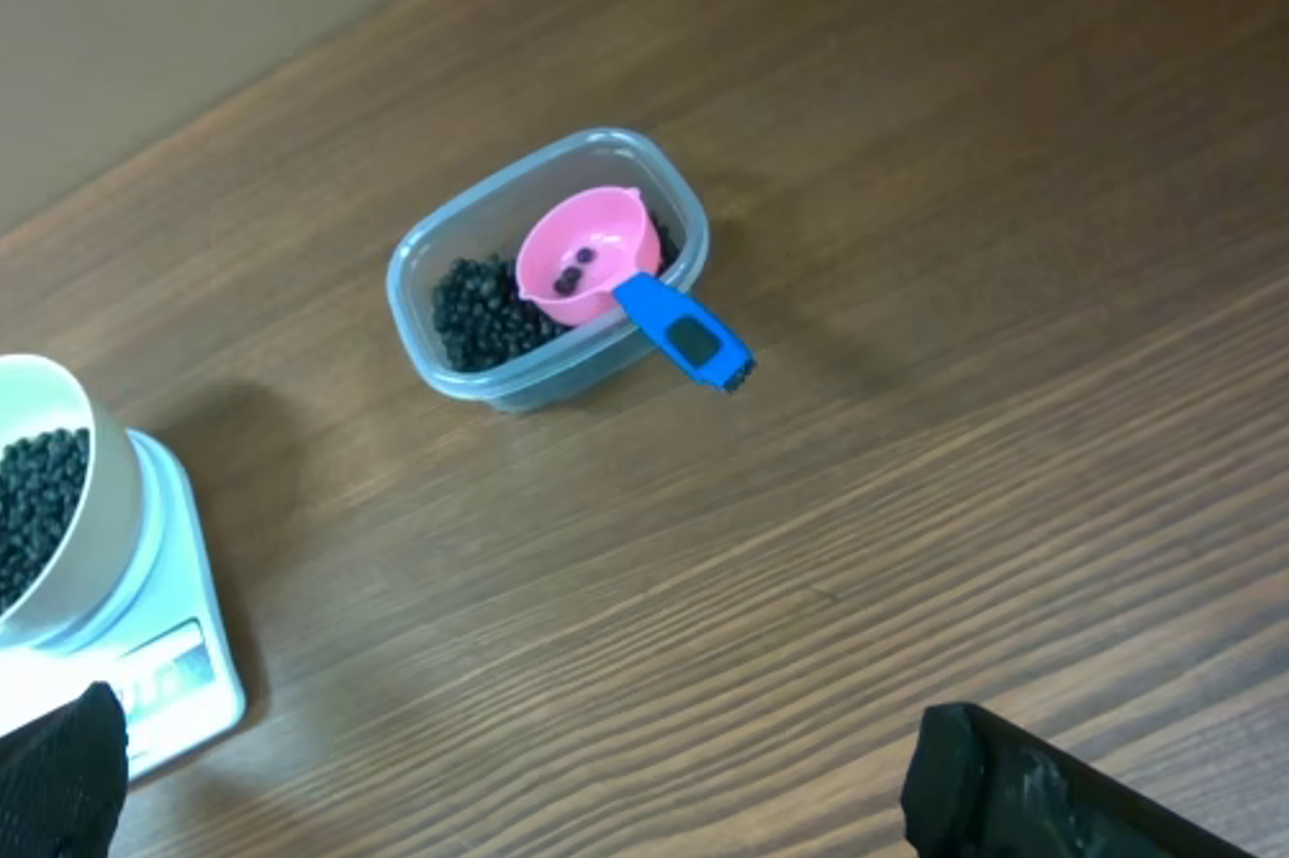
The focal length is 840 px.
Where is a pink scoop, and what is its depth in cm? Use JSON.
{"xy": [599, 227], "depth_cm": 45.1}
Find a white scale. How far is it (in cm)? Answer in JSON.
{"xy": [147, 646], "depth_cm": 46.1}
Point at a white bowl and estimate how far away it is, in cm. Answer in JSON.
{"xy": [16, 396], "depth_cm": 48.7}
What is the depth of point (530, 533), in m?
0.444
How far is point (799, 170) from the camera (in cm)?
48.0
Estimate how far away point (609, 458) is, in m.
0.447
